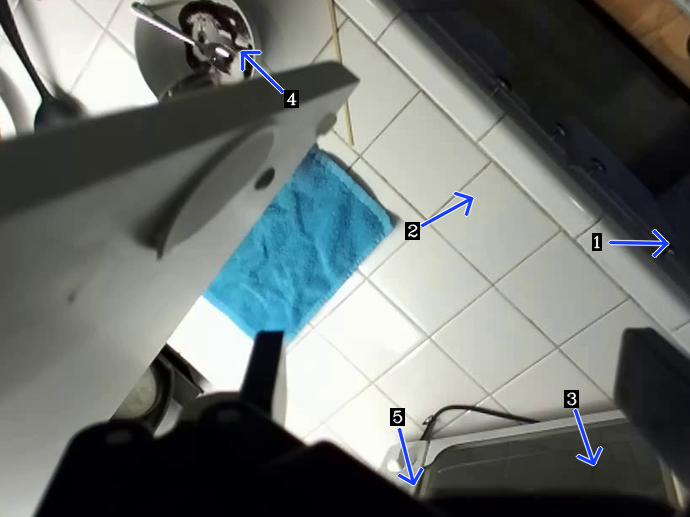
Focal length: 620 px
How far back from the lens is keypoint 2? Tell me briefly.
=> It's roughly 72.5 centimetres from the lens.
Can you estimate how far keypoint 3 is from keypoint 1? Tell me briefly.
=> Roughly 31.1 centimetres in a straight line.
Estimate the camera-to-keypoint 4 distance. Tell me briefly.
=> Roughly 71.0 centimetres.
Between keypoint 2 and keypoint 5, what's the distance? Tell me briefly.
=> roughly 36.3 centimetres
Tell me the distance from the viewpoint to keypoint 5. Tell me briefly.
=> Close to 77.7 centimetres.
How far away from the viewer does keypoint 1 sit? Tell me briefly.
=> The depth is 81.4 centimetres.
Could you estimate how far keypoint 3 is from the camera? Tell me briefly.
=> The camera is 69.0 centimetres from keypoint 3.
